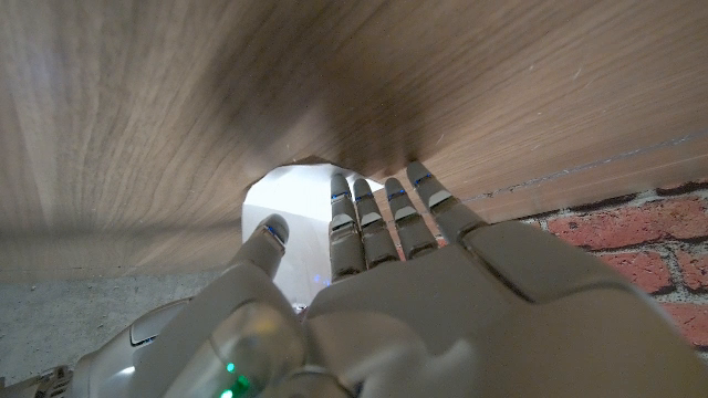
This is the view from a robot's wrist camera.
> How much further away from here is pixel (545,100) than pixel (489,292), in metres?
0.074 m
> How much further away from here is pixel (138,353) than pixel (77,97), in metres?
0.109 m
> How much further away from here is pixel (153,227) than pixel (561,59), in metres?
0.168 m
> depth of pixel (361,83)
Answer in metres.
0.107 m
